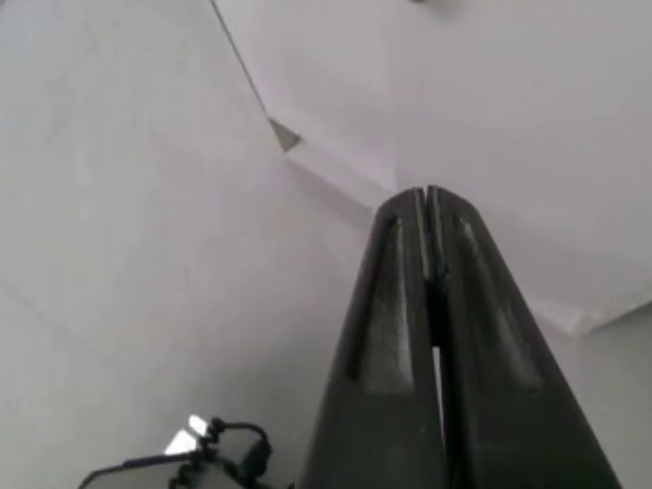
(1) Find the depth of pixel (15, 119).
Options: 1.58 m | 1.07 m
Solution: 1.07 m
(2) Judge whether pixel (0, 369) lies more than 0.6 m away from the camera.
Options: No | Yes
Solution: Yes
(3) Pixel (86, 90) from pixel (88, 253), distance?
Options: 0.54 m | 0.28 m | 0.08 m | 0.15 m
Solution: 0.28 m
(4) I want to know how far pixel (86, 90) is from the camera.
Options: 2.31 m | 5.07 m | 0.48 m | 1.05 m
Solution: 1.05 m
(5) Please compute the straight-line distance between pixel (0, 369) and pixel (10, 22).
Options: 0.61 m | 1.01 m | 0.37 m | 1.66 m
Solution: 0.61 m
(6) Depth of pixel (26, 127) from the viewer?
Options: 2.03 m | 1.06 m
Solution: 1.06 m
(7) Tell me if pixel (10, 22) is nearer to the camera than 0.5 m.
Options: No | Yes
Solution: No
